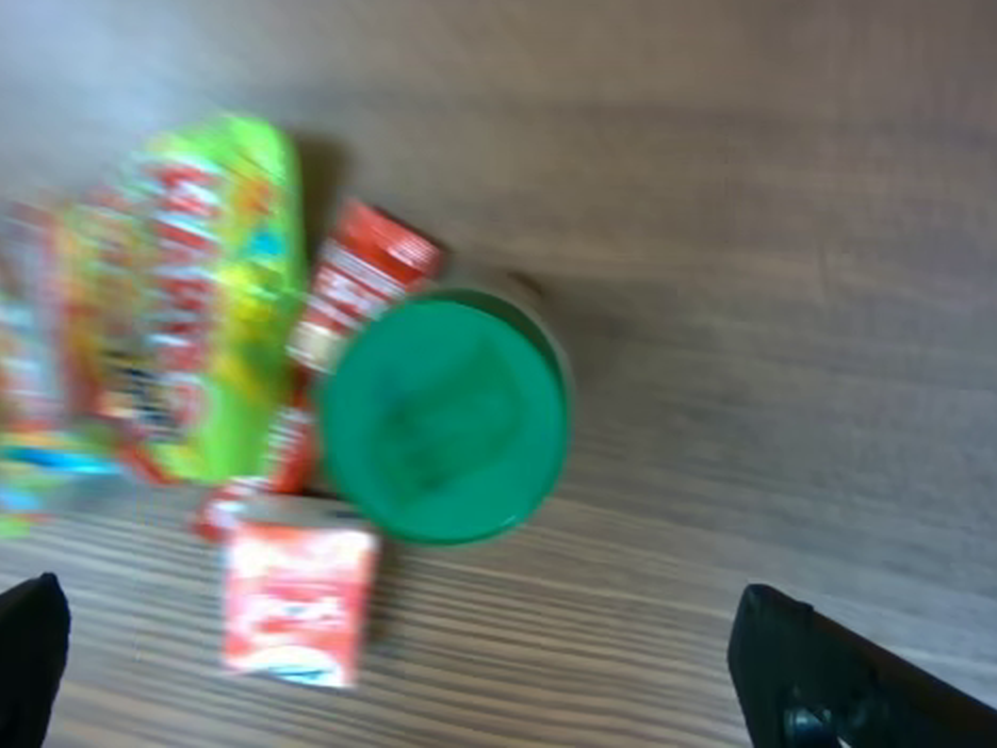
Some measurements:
Determine the physical width of the red packet at 303,544.
(A) 2.8 centimetres
(B) 5.3 centimetres
(B)

How far away does the red packet at 303,544 sit from the point where this was shot?
(A) 16.9 centimetres
(B) 25.0 centimetres
(B)

